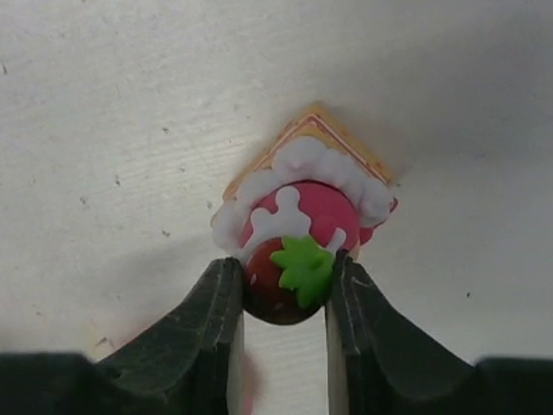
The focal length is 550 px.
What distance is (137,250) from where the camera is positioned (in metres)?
0.214

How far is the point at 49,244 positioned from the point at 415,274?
0.461 ft

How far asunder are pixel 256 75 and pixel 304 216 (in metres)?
0.060

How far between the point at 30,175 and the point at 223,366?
14.5cm

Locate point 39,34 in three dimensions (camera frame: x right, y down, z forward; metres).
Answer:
(-0.078, -0.057, 0.180)

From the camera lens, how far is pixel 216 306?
0.104 metres

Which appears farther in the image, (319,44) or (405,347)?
(319,44)

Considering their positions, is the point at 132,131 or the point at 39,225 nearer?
the point at 132,131

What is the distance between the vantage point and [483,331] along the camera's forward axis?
0.703ft

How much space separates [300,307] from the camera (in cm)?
13.6

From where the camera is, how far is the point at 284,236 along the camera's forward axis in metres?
0.139

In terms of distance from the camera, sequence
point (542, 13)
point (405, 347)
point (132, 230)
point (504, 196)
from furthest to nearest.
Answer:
point (132, 230), point (504, 196), point (542, 13), point (405, 347)

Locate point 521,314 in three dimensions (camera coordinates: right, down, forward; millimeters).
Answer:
(93, 41, 209)

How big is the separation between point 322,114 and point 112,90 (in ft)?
0.235

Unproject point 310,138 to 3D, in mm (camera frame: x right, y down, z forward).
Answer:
(10, -21, 162)

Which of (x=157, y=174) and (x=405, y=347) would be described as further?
(x=157, y=174)

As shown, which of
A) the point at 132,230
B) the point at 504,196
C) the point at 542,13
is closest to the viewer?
the point at 542,13

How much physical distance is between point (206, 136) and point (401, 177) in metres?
0.069

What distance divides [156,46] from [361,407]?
0.452 ft

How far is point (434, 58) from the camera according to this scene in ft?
0.559

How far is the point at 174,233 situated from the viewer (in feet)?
0.686

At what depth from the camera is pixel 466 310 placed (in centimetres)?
21.1

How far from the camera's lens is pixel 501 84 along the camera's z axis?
0.172 meters
